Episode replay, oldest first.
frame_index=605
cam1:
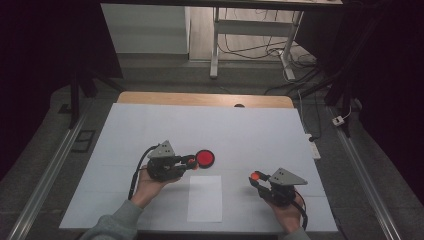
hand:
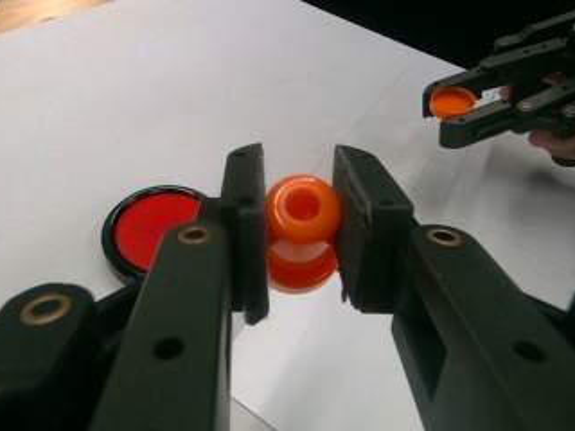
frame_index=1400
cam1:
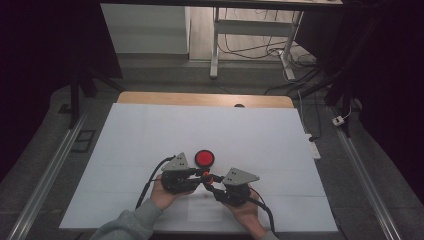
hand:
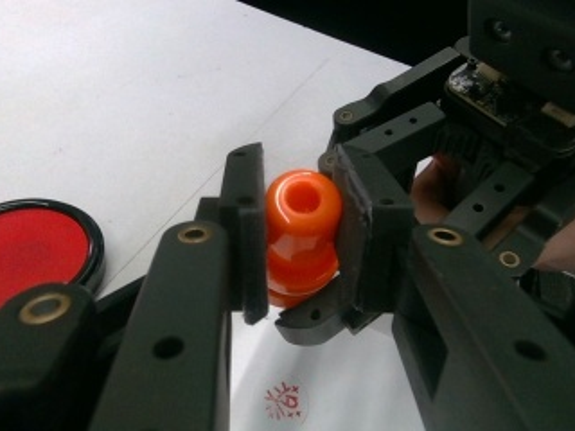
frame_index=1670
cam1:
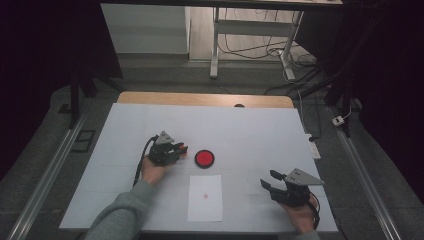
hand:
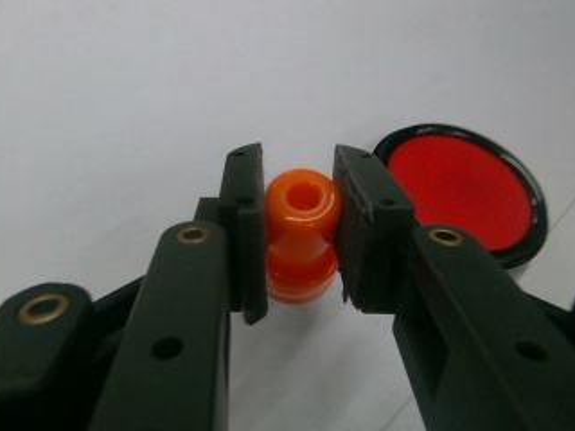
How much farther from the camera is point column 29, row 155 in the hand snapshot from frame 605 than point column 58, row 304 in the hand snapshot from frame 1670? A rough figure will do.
18 centimeters.
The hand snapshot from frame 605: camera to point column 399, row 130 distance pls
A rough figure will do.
34 centimeters.
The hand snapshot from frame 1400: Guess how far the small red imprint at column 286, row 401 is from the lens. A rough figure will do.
16 centimeters.
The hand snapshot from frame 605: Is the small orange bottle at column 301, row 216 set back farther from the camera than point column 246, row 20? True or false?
False.
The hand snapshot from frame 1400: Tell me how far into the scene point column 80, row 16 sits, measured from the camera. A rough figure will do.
35 centimeters.
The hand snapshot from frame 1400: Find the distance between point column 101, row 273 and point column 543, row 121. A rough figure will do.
19 centimeters.
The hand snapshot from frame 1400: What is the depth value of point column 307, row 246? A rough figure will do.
10 centimeters.
